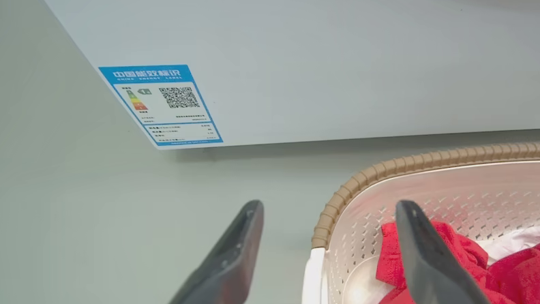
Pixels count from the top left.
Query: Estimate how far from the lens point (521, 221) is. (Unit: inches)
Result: About 9.3 inches.
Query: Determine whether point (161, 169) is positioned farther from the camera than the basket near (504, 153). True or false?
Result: true
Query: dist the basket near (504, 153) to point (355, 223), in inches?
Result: About 4.6 inches apart.
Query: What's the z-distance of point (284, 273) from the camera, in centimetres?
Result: 29.1 centimetres or so.
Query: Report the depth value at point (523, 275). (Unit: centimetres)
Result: The depth is 19.3 centimetres.
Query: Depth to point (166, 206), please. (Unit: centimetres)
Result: Maybe 34.8 centimetres.
